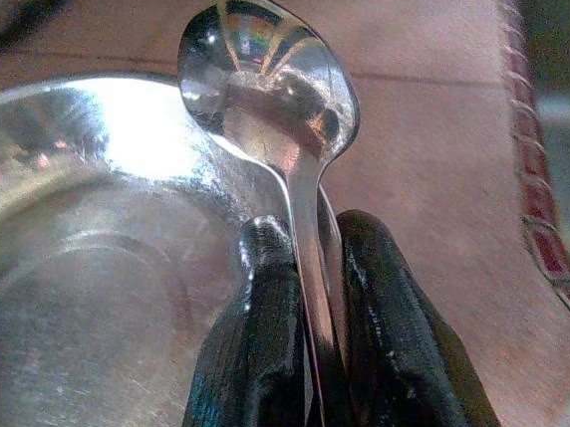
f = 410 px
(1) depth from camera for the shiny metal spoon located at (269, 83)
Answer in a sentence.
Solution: I'd estimate 11.3 centimeters.
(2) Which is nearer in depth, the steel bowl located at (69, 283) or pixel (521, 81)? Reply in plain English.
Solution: The steel bowl located at (69, 283), by the look of it.
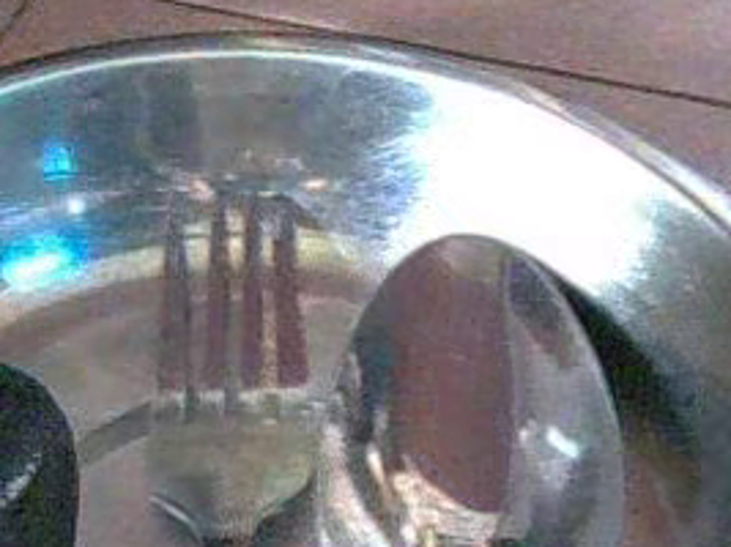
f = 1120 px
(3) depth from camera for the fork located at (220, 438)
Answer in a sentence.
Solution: I'd estimate 14.7 centimeters.
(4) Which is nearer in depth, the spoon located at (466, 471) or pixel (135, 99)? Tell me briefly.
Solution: The spoon located at (466, 471), by the look of it.
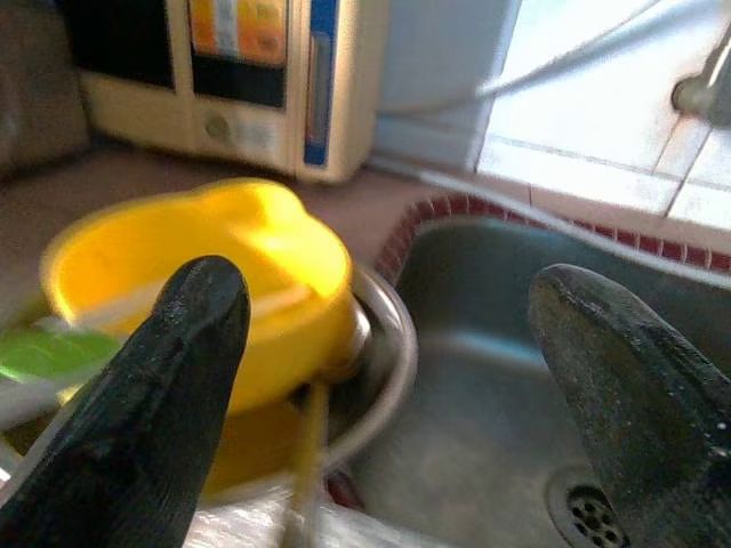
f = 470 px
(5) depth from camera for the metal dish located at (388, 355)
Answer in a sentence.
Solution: I'd estimate 19.3 centimeters.
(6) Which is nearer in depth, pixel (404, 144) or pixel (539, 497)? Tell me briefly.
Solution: Pixel (539, 497), by the look of it.
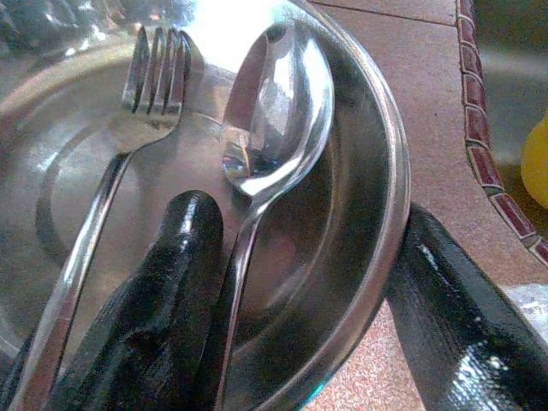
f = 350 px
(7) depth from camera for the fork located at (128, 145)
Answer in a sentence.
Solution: I'd estimate 13.1 centimeters.
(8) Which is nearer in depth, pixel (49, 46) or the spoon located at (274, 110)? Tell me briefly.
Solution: The spoon located at (274, 110), by the look of it.
